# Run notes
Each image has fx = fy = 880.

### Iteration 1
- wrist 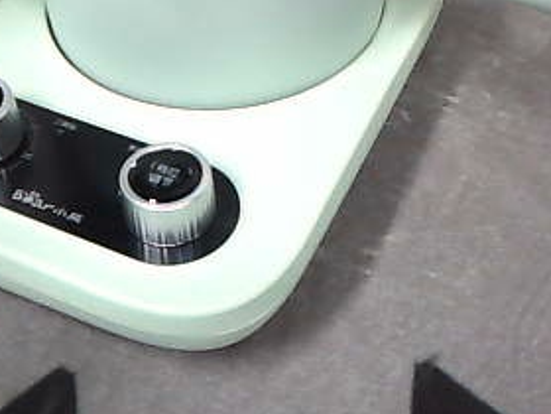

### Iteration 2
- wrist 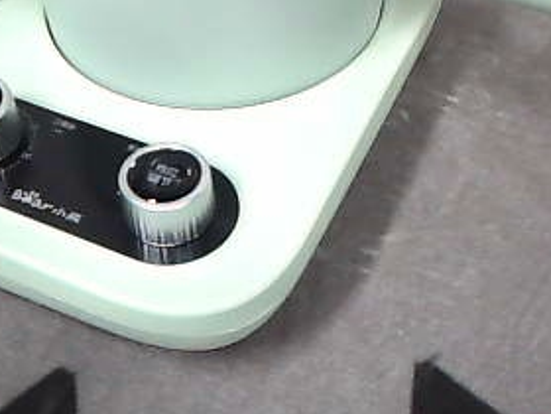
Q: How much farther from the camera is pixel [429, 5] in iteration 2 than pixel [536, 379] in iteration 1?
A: 6.2 centimetres
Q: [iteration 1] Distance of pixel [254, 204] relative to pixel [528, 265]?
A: 12.6 centimetres
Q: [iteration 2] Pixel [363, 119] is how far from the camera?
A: 35.5 centimetres
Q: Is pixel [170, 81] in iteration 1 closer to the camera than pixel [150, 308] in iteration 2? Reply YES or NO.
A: NO
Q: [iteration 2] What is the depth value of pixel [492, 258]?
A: 37.9 centimetres
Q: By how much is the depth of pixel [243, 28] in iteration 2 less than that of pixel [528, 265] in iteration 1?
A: 4.9 centimetres
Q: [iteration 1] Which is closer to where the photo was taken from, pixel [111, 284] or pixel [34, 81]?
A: pixel [111, 284]
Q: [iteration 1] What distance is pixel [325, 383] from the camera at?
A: 34.0 centimetres
